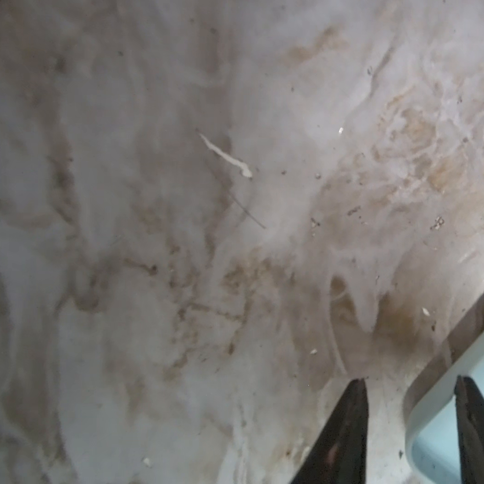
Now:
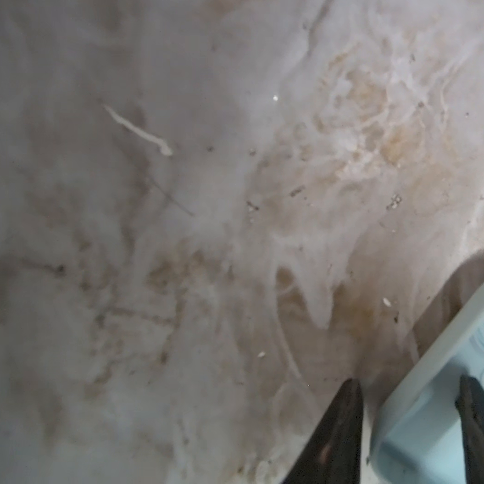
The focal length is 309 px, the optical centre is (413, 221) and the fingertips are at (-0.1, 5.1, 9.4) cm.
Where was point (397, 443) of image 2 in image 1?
[429, 439]
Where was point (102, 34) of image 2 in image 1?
[203, 77]
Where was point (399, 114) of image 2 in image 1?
[446, 147]
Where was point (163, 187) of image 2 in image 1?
[242, 203]
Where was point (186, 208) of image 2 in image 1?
[259, 222]
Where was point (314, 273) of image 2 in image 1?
[363, 282]
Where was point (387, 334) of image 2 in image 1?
[425, 340]
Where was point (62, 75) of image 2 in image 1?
[168, 109]
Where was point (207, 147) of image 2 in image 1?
[281, 170]
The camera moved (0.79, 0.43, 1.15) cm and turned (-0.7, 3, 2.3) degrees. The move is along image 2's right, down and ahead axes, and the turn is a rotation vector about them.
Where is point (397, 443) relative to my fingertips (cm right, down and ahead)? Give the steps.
Same point in image 1: (429, 439)
Lens distortion: small
With the camera's turn undone = (429, 439) rotated by (0.7, -3, -2.3) degrees = (421, 432)
Shift in x = 421 - 397 = 24 px
Pixels from centre = 421 - 413 = 8 px
Depth = (focal length * move right - pixels from centre * move ahead) / shift = (309 * 0.79 - 8 * 1.15) / 24 = (244.11 - 9.2) / 24 = 234.91 / 24 = 9.8 cm
Right of the camera: about -0.5 cm
Down from the camera: about 6.5 cm
From the fingertips = (right, down, depth) - fingertips = (-0.5, 6.5, 9.8) - (-0.1, 5.1, 9.4) = (-0.4, 1.4, 0.4) cm
Would the fingertips close on that exact spot? maybe
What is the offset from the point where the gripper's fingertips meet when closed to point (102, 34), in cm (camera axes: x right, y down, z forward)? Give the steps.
Same point in image 1: (203, 77)
Lens distortion: small
With the camera's turn undone = (203, 77) rotated by (0.7, -3, -2.3) degrees = (171, 76)
Shift in x = 171 - 102 = 69 px
Pixels from centre = 171 - 413 = -242 px
Depth = (focal length * move right - pixels from centre * move ahead) / shift = (309 * 0.79 - (-242) * 1.15) / 69 = (244.11 - (-278.3)) / 69 = 522.41 / 69 = 7.6 cm
Right of the camera: about -7.6 cm
Down from the camera: about -4.3 cm
From the fingertips = (right, down, depth) - fingertips = (-7.6, -4.3, 7.6) - (-0.1, 5.1, 9.4) = (-7.5, -9.4, -1.8) cm
Would the fingertips close on that exact spot? no
